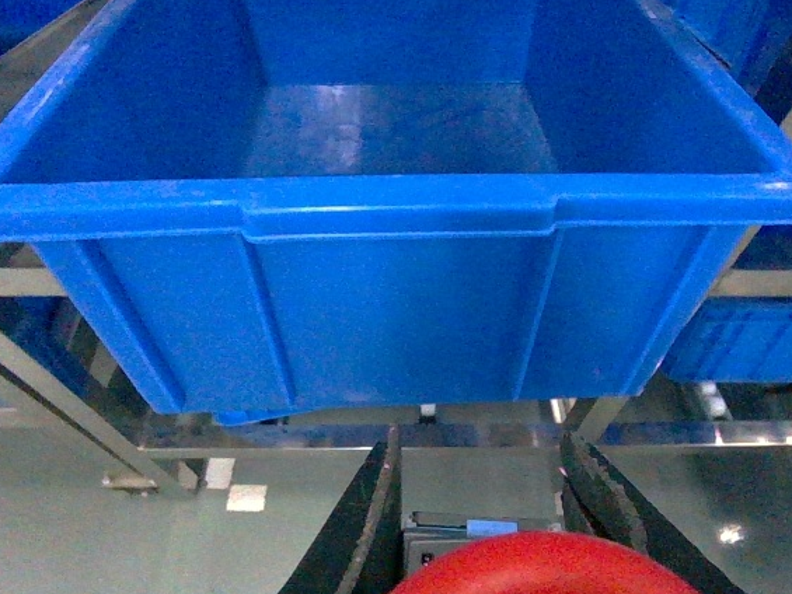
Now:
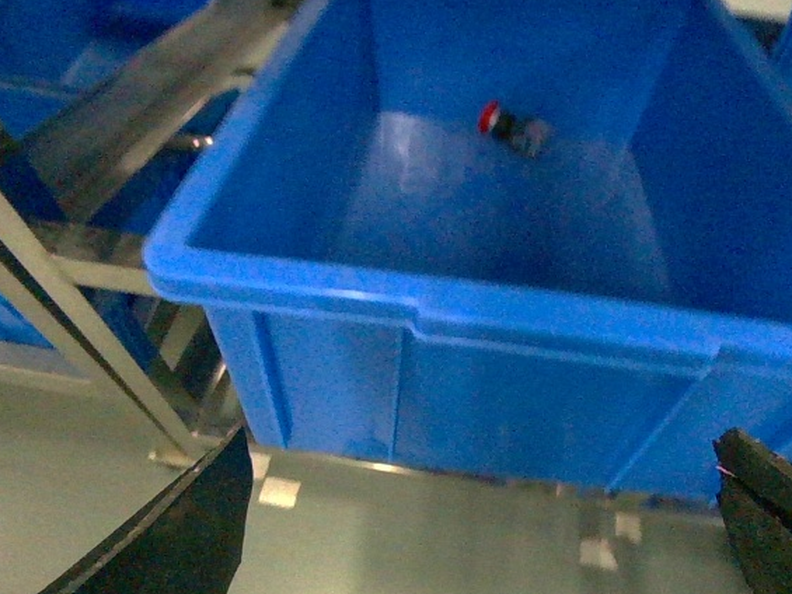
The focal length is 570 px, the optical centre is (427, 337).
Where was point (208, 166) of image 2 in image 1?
[24, 107]
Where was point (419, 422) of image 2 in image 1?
[301, 350]
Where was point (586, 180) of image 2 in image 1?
[483, 121]
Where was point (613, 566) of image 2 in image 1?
hidden
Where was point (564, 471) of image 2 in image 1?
[465, 381]
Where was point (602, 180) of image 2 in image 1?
[499, 119]
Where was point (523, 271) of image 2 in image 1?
hidden
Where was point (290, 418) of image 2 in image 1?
[172, 371]
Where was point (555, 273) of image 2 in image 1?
hidden
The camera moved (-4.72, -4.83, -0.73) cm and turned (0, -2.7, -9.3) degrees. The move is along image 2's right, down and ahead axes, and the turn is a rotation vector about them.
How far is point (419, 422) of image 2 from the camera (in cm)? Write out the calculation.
Same point in image 1: (301, 350)
Lens distortion: small
With the camera's turn undone = (301, 350) rotated by (0, 2.7, 9.3) degrees = (328, 332)
Shift in x = 328 - 419 = -91 px
Pixels from centre = 328 - 427 = -99 px
Depth = (focal length · move right - pixels from centre · move ahead) / shift = (570 · (-4.72) - (-99) · (-0.73)) / (-91) = (-2690.4 - 72.27) / (-91) = -2762.67 / (-91) = 30.4 cm
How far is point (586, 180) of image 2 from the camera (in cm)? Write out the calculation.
Same point in image 1: (483, 121)
Lens distortion: small
With the camera's turn undone = (483, 121) rotated by (0, 2.7, 9.3) degrees = (545, 134)
Shift in y = 134 - 180 = -46 px
Pixels from centre = 134 - 337 = -203 px
Depth = (focal length · move down - pixels from centre · move ahead) / shift = (570 · (-4.83) - (-203) · (-0.73)) / (-46) = (-2753.1 - 148.19) / (-46) = -2901.29 / (-46) = 63.1 cm
